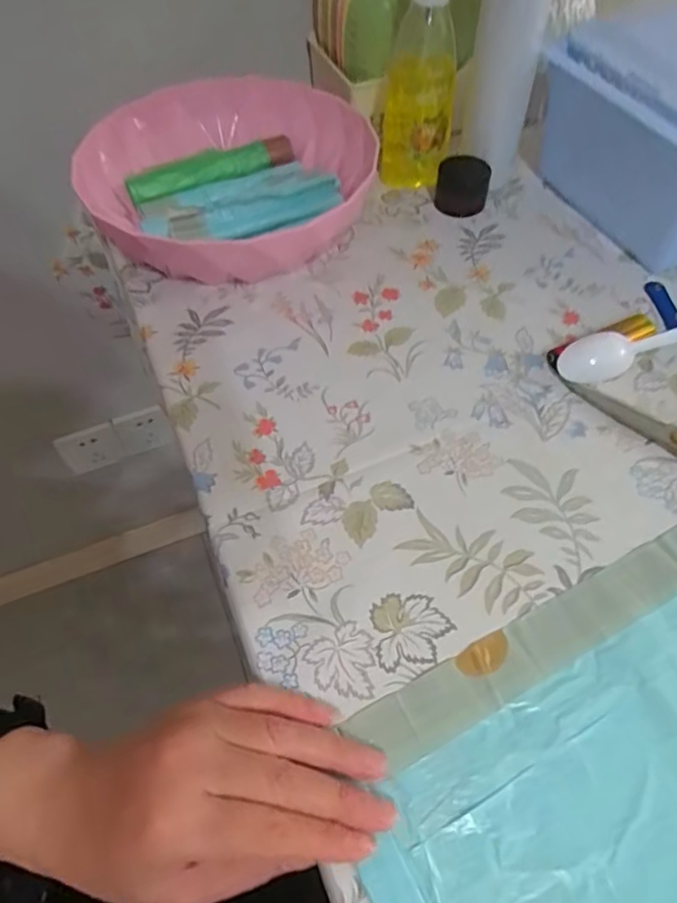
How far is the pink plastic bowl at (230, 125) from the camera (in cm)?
50.0
